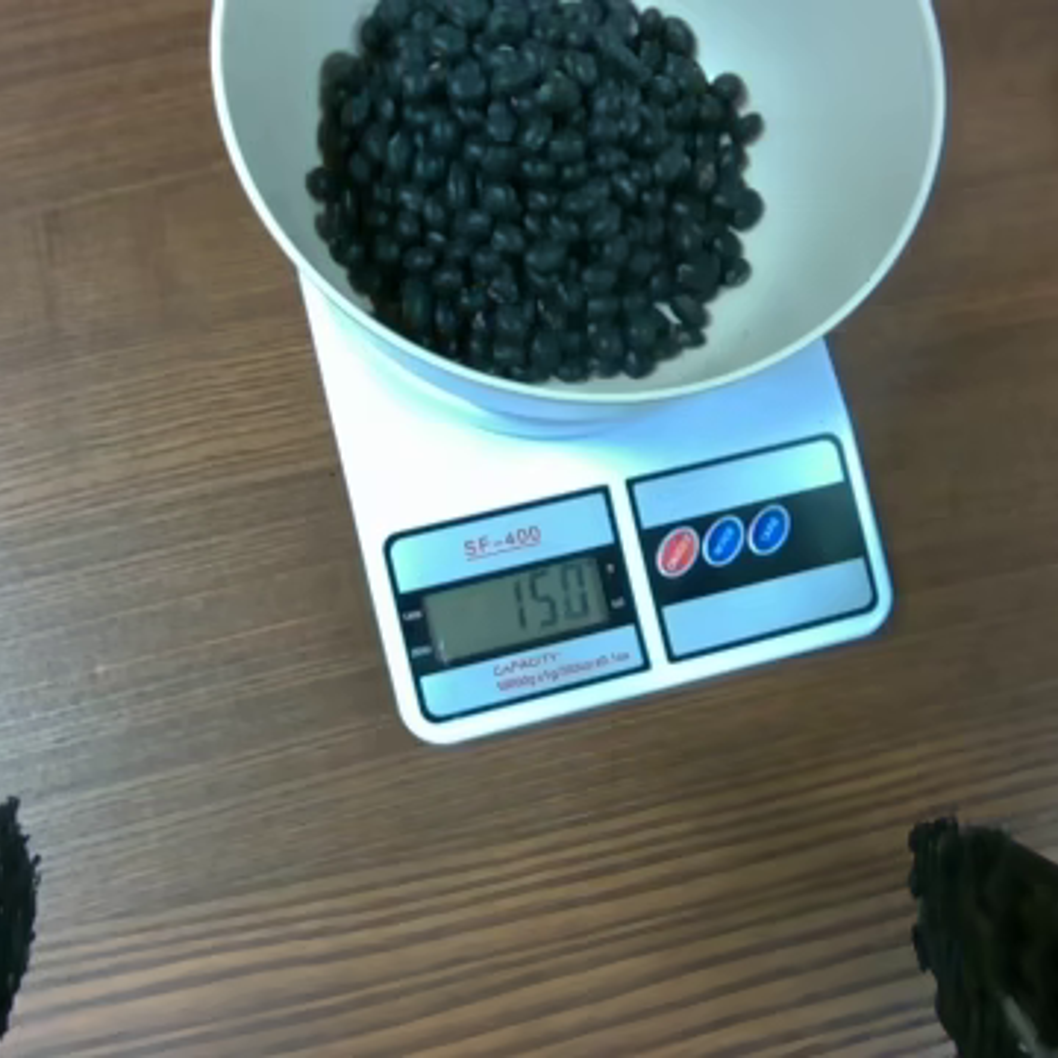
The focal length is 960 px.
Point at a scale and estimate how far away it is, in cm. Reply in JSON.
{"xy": [615, 562], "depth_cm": 28.0}
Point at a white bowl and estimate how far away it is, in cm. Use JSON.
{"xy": [836, 60], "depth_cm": 25.2}
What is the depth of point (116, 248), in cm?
30.6
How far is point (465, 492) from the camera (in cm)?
27.7
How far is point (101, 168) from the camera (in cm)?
31.1
